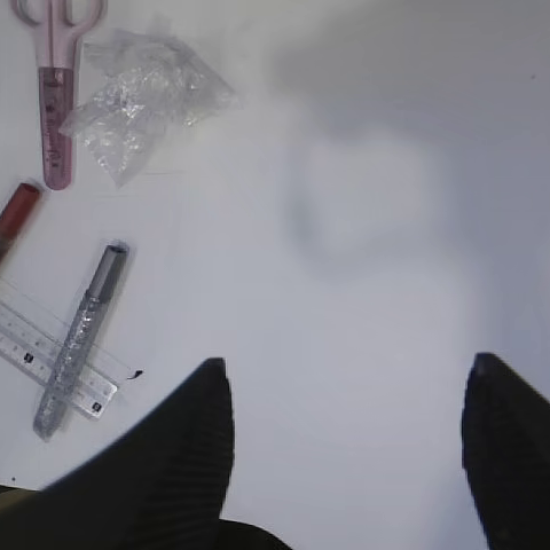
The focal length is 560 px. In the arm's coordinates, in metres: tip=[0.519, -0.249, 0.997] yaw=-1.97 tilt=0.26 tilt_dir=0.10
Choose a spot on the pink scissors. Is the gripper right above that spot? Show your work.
Pink scissors: at (55, 34)
Spot straight below the gripper: (382, 228)
Error right in the image ~ -0.186 m
Error up in the image ~ 0.107 m
Image right, in the arm's axes = (cos(yaw), sin(yaw)) = (cos(-1.97), sin(-1.97)) = (-0.389, -0.921)
Image up, in the arm's axes = (-sin(yaw), cos(yaw)) = (0.921, -0.389)
Move = error right * image right + error up * image up = -0.186 * (-0.389, -0.921) + 0.107 * (0.921, -0.389) = (0.171, 0.130) m
New position = tip + move = (0.519, -0.249) + (0.171, 0.130) = (0.690, -0.119) m
Length of the move = sqrt(0.171**2 + 0.130**2) = 0.215 m
Lined up (within 0.02 m)? 0.215 >= 0.02, so no
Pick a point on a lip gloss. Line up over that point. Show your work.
Lip gloss: at (5, 232)
Spot straight below the gripper: (382, 228)
Error right in the image ~ -0.220 m
Error up in the image ~ -0.005 m
Image right, in the arm's axes = (cos(yaw), sin(yaw)) = (cos(-1.97), sin(-1.97)) = (-0.389, -0.921)
Image up, in the arm's axes = (-sin(yaw), cos(yaw)) = (0.921, -0.389)
Move = error right * image right + error up * image up = -0.220 * (-0.389, -0.921) + (-0.005) * (0.921, -0.389) = (0.081, 0.205) m
New position = tip + move = (0.519, -0.249) + (0.081, 0.205) = (0.600, -0.044) m
Length of the move = sqrt(0.081**2 + 0.205**2) = 0.220 m
Lined up already (within 0.02 m)? 0.220 >= 0.02, so no
